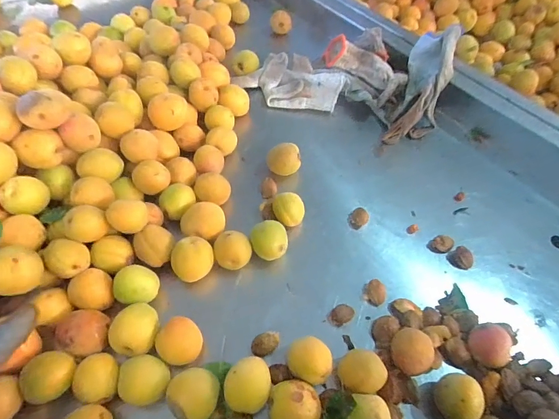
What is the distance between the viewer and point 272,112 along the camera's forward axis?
1.809 ft

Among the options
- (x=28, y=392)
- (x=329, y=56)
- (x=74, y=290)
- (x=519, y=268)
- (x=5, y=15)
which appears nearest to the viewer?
(x=28, y=392)

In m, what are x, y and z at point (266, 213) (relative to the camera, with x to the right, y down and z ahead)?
(-0.015, 0.004, 0.416)

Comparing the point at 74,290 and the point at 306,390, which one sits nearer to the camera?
the point at 306,390

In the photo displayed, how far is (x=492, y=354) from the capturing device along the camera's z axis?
0.318 m

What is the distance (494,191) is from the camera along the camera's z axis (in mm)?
450

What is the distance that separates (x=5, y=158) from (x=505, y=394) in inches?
19.94

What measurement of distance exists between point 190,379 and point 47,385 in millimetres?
112

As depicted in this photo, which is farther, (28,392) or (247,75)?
(247,75)

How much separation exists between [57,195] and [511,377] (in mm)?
473

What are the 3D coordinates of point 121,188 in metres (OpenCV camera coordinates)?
(-0.176, -0.023, 0.389)

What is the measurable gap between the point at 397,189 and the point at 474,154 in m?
0.154

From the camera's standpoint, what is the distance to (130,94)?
16.93 inches

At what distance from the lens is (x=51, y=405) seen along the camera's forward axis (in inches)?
12.86

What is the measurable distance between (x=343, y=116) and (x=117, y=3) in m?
0.583

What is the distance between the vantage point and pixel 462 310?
0.351 m

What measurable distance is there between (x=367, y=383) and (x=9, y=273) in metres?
0.309

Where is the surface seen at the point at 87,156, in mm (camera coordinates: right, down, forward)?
(-205, -57, 373)

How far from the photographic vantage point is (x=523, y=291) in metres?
0.384

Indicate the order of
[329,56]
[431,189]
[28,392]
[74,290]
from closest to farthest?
[28,392] → [74,290] → [431,189] → [329,56]

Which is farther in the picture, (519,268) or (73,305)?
(519,268)

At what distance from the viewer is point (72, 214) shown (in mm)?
328

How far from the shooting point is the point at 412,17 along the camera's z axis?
2.234 ft
